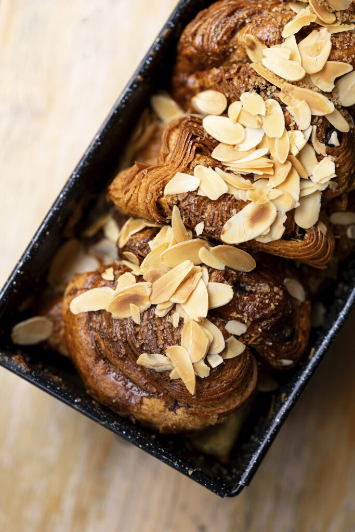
gripper opening for the toasted almond flake seen at (248, 223) = 1.0 centimetres.
the toasted almond flake seen at (248, 223) measured length = 2.2 centimetres.
